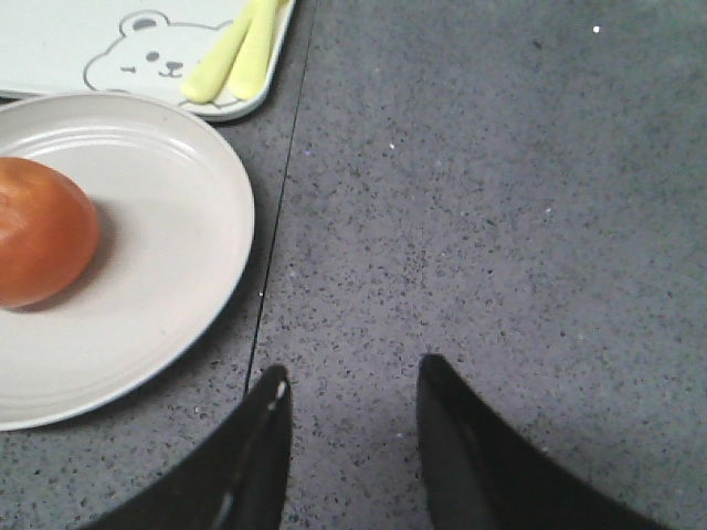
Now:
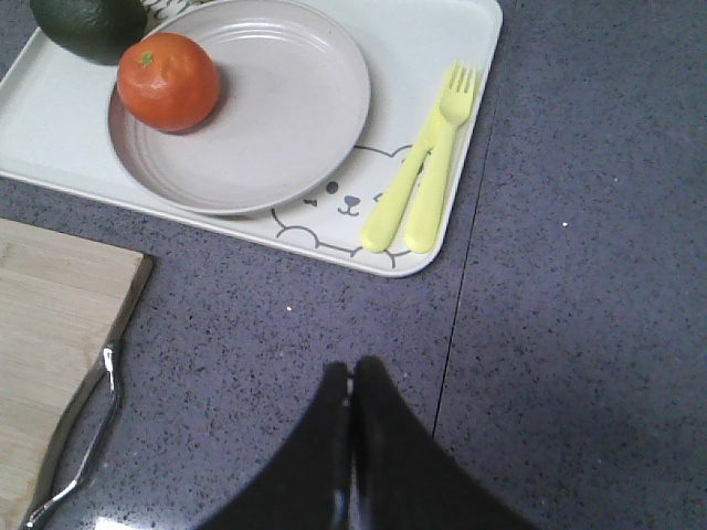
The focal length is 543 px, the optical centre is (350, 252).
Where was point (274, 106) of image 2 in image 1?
out of view
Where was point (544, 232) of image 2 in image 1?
[371, 78]
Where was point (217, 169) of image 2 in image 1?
[20, 46]
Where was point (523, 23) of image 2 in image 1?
out of view
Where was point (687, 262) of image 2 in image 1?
[505, 90]
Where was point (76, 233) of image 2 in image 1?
out of view
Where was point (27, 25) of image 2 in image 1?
out of view
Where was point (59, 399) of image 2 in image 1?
out of view
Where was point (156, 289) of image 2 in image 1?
out of view
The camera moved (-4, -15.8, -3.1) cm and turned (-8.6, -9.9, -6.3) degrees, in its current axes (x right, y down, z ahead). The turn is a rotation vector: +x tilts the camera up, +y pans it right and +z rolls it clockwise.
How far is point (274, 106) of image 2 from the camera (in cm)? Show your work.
Same point in image 1: out of view, so can't triangulate
Estimated depth ≈ 43.9 cm
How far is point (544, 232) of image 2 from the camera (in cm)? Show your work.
Same point in image 1: (371, 78)
Lens distortion: small
Without the rotation = (371, 78) rotated by (8.6, 9.9, 6.3) degrees = (497, -14)
Parallax in y = -14 − 232 = -246 px
Pixels from centre = -14 − 252 = -266 px
Depth = (focal length × move down − pixels from centre × move ahead) ÷ parallax = (543 × (-15.8) − (-266) × (-3.1)) ÷ (-246) = (-8579.4 − 824.6) ÷ (-246) = -9404 ÷ (-246) = 38.2 cm
